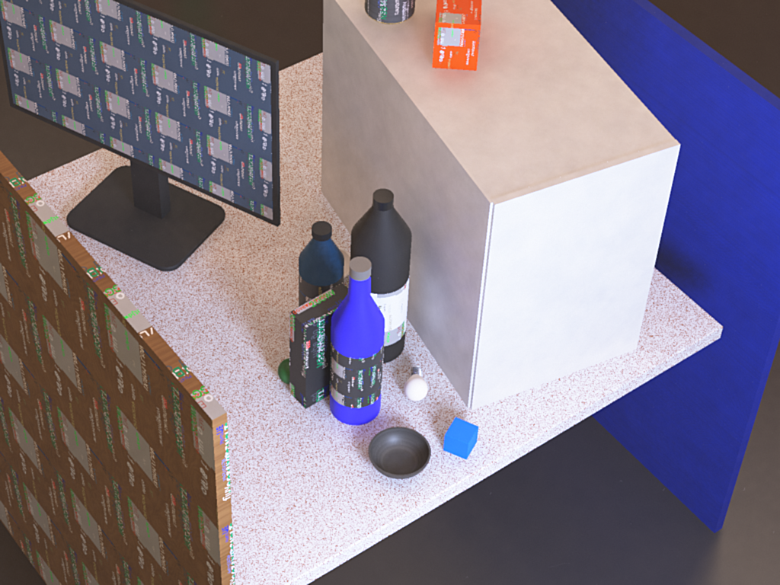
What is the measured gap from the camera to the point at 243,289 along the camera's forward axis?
106.87 inches

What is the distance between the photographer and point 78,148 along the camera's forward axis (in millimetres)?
3890

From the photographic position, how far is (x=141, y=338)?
2.052m

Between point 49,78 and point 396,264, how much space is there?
66.2cm

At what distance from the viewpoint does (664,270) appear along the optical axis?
9.824ft

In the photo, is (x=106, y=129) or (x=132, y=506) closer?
(x=132, y=506)

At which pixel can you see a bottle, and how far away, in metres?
[388, 263], 2.461 metres

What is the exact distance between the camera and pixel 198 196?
2.841 meters

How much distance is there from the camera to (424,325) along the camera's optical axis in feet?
8.607

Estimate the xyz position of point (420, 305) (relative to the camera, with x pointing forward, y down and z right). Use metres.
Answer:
(2.615, 0.020, 0.046)

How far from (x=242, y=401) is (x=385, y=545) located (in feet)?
2.371

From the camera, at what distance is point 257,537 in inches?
94.13

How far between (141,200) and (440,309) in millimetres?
571

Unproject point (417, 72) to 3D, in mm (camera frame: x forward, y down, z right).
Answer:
(2436, -311, 39)

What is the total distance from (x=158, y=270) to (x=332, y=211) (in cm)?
31.0

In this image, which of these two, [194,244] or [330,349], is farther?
[194,244]

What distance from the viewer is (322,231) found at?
2501 mm

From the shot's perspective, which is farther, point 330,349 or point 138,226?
point 138,226
